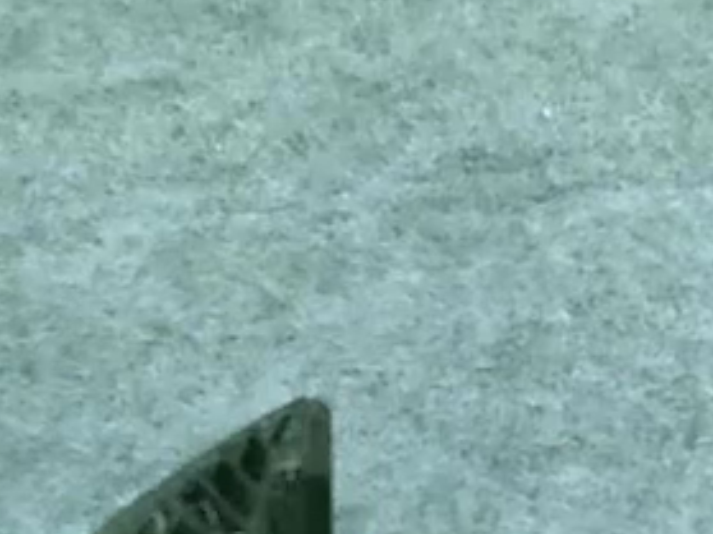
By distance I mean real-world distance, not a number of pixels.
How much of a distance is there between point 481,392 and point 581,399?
16 millimetres

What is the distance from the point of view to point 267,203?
0.19 metres

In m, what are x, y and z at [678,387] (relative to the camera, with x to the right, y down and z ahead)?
(0.052, 0.019, 0.187)

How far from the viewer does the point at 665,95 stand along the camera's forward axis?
20.0cm

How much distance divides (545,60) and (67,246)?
0.09 meters

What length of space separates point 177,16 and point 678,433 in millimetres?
110

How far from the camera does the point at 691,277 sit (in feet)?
0.63

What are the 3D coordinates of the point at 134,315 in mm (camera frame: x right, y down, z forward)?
(-36, 8, 190)

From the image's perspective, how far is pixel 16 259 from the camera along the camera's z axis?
193mm

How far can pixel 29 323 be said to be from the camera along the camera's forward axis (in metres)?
0.19

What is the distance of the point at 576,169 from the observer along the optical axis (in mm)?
196

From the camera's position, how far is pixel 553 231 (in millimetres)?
193

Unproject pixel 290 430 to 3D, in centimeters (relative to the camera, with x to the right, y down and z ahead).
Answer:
(-0.7, 1.7, 12.1)

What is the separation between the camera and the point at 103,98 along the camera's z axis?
199mm

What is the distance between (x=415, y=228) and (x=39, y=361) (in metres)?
0.06

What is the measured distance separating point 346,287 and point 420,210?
0.02m

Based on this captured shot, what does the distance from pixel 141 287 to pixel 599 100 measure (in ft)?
0.28

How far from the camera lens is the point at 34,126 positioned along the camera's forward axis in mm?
198
